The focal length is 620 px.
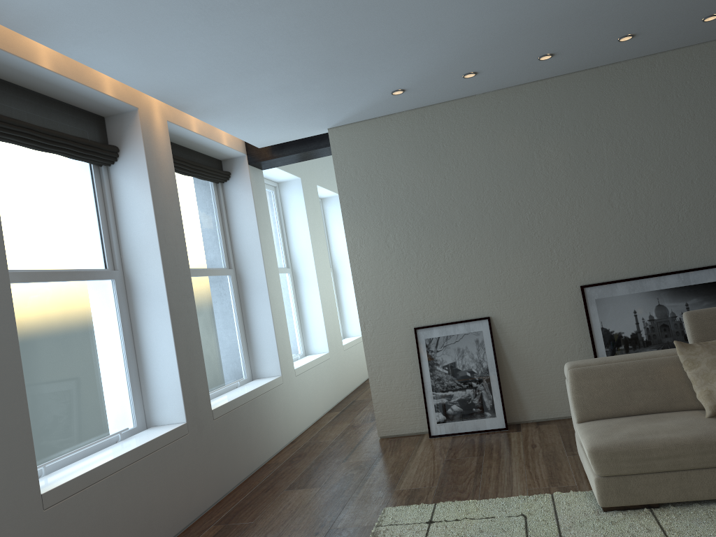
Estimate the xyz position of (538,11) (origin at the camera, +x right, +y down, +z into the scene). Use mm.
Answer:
(1163, -1654, 3990)

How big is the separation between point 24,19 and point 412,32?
7.28 feet

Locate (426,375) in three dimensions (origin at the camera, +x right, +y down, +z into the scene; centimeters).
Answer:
(63, 98, 567)

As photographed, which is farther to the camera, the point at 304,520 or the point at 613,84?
the point at 613,84

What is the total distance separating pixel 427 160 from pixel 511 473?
112 inches

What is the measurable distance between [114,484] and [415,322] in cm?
302

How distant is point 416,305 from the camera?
19.0ft

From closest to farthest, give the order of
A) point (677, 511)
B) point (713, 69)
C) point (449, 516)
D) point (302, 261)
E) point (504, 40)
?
point (677, 511)
point (449, 516)
point (504, 40)
point (713, 69)
point (302, 261)

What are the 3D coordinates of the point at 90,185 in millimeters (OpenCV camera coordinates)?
(-1924, -596, 4461)

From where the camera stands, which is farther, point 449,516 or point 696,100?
point 696,100

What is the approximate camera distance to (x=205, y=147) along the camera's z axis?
233 inches

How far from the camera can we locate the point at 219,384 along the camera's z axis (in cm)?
577

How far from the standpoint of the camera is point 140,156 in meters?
4.55

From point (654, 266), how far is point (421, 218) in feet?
6.72

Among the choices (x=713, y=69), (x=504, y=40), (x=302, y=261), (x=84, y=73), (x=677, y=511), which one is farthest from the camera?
(x=302, y=261)

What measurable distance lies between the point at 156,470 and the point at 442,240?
3110 mm

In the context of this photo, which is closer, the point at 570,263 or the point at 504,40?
the point at 504,40

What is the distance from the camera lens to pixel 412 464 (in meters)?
4.86

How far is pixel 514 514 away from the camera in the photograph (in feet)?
11.5

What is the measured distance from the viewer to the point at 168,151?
488 cm

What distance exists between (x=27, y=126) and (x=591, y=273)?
14.6 ft

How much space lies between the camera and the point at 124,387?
14.4 feet

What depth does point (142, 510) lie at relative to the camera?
3823 millimetres
